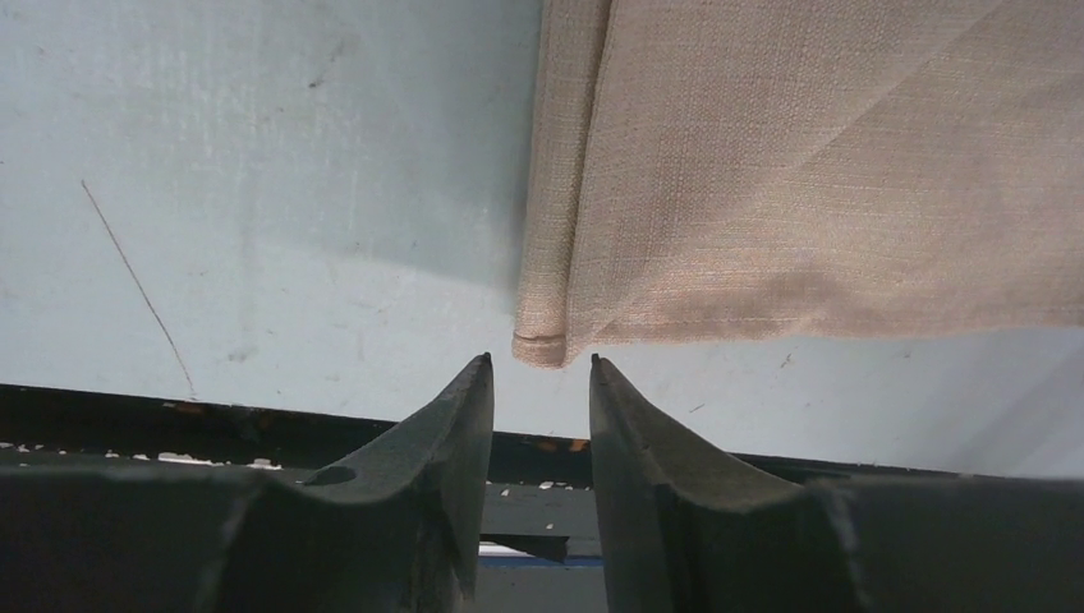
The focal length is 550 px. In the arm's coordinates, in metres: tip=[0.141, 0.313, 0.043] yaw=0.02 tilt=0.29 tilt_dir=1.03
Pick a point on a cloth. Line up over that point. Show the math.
Cloth: at (855, 141)
Spot straight below the gripper: (532, 330)
Error right in the picture ≈ 0.100 m
Error up in the picture ≈ 0.045 m
Picture right, in the arm's axes = (cos(yaw), sin(yaw)) = (cos(0.02), sin(0.02)) = (1.000, 0.020)
Picture up, in the arm's axes = (-sin(yaw), cos(yaw)) = (-0.020, 1.000)
Move = error right × picture right + error up × picture up = 0.100 × (1.000, 0.020) + 0.045 × (-0.020, 1.000) = (0.099, 0.047) m
Goal = tip + move = (0.141, 0.313) + (0.099, 0.047) = (0.240, 0.360) m
Distance to move = √(0.099² + 0.047²) = 0.110 m
Lined up before the move (within 0.02 m)? 0.110 ≥ 0.02, so no
